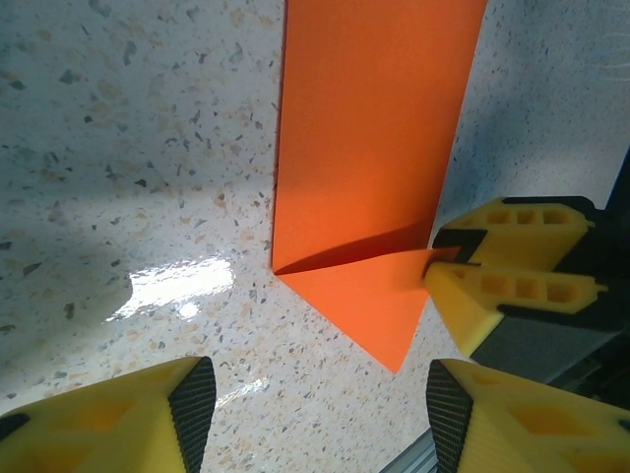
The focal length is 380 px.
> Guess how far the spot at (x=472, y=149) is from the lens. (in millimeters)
approximately 207 mm
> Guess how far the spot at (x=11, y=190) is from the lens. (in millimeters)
approximately 77 mm
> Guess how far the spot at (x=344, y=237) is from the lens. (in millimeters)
approximately 153 mm
